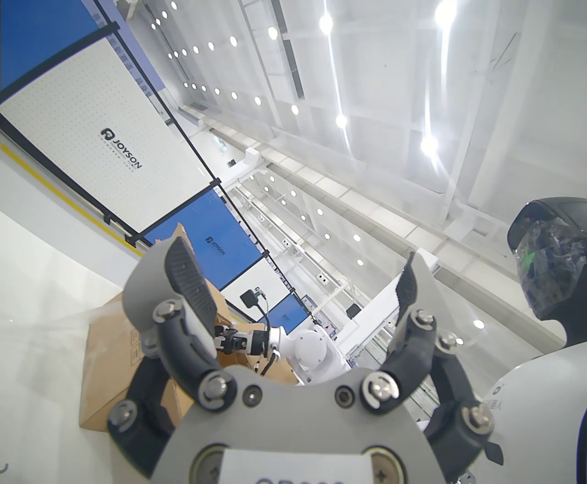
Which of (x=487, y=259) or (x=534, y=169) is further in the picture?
(x=487, y=259)

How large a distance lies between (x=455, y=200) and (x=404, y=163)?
5.677ft

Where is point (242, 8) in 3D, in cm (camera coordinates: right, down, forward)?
(-172.1, -693.7, 602.7)

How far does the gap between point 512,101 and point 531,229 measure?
5086 millimetres

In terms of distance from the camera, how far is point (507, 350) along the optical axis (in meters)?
5.845

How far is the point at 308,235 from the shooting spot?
379.80 inches

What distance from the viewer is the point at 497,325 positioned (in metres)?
5.955

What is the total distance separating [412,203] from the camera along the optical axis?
6.947m

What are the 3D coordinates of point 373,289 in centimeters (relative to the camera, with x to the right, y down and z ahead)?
(281.6, 182.6, 832.0)

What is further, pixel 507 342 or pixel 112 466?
pixel 507 342

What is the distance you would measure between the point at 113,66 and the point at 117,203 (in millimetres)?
1177

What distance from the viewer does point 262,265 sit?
12.434 feet

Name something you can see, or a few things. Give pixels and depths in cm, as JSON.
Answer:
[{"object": "box", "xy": [110, 353], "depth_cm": 34.2}]

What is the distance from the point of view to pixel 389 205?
24.405ft

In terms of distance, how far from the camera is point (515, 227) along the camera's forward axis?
0.434 m

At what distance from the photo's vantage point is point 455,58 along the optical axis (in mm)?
3778

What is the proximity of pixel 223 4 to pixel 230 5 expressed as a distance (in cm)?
44.0

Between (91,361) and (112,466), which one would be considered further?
(91,361)
